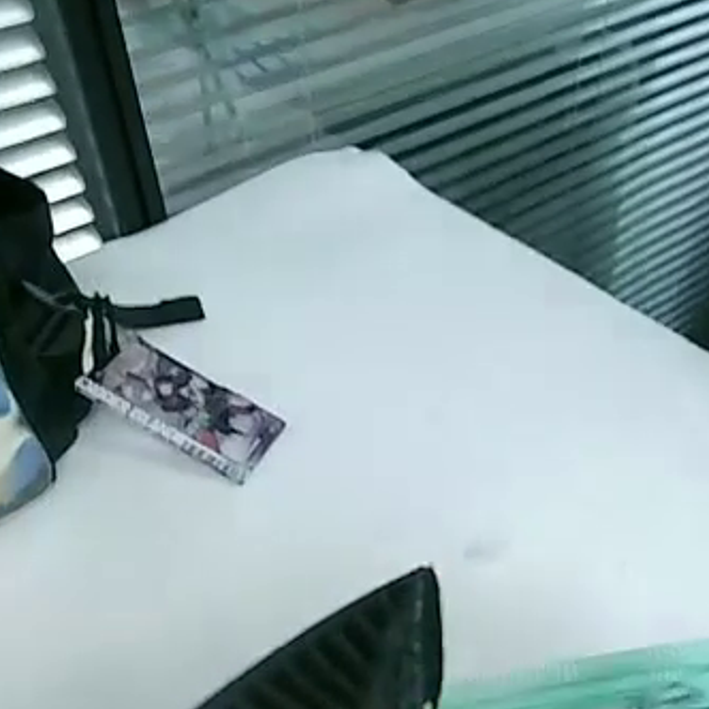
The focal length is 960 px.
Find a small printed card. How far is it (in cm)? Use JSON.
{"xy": [216, 426], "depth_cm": 50.6}
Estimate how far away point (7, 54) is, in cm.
57.1
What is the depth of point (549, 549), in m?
0.47
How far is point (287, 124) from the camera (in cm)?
72.9
